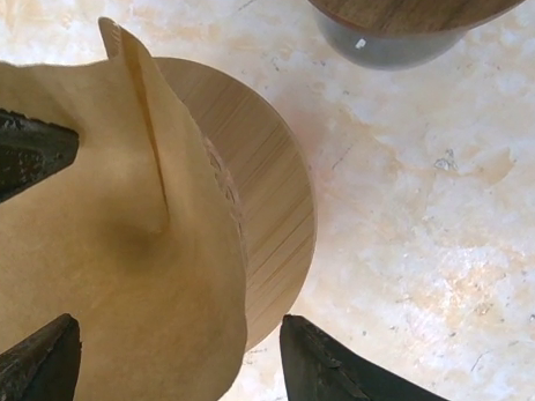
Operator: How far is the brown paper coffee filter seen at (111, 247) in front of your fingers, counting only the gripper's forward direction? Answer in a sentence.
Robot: The remaining forward travel before the fingers are even with the brown paper coffee filter seen at (111, 247) is 3.3 centimeters.
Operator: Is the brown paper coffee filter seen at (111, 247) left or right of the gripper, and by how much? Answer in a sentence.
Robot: The lateral shift required before the jaws line up with the brown paper coffee filter seen at (111, 247) is 2.5 centimeters left.
